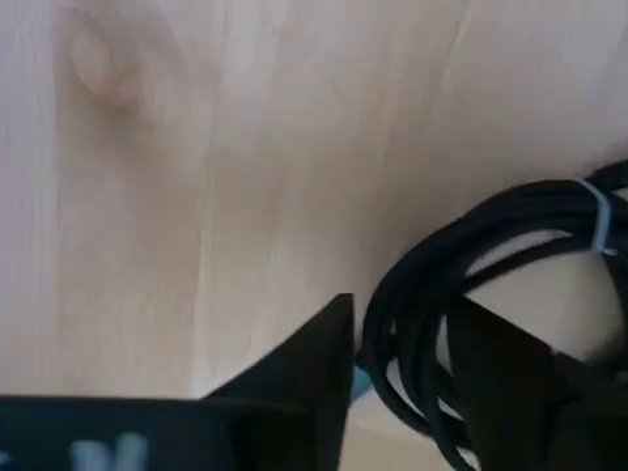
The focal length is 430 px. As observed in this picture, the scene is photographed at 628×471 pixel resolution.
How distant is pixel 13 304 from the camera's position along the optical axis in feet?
0.493

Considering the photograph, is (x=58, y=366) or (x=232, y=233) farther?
(x=58, y=366)

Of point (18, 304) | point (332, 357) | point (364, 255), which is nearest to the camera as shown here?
point (332, 357)

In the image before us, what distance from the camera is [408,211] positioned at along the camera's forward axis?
11.9 cm

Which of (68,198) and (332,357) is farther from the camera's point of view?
(68,198)

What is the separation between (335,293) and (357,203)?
30 millimetres

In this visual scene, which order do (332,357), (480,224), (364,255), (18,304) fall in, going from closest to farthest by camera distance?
(332,357) → (480,224) → (364,255) → (18,304)

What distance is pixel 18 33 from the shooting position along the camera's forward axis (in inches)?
4.65

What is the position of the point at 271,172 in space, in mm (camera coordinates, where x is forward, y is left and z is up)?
(121, 12, 18)

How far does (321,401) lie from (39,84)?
4.59 inches

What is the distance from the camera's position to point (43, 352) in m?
0.156

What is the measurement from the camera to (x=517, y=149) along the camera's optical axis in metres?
0.109

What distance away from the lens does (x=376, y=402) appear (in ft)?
0.463

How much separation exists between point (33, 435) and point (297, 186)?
0.298ft

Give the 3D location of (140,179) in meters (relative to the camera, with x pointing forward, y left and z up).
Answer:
(0.128, 0.050, 0.016)

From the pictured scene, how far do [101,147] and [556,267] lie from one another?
13.5 cm

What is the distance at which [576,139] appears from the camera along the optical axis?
10.6 cm

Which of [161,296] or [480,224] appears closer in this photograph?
[480,224]

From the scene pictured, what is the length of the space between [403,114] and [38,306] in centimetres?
13.4

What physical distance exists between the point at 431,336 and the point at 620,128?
7.5cm

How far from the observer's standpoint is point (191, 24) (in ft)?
0.363

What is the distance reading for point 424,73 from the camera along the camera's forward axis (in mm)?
106

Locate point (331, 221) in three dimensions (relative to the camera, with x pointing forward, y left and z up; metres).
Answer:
(0.124, -0.005, 0.004)
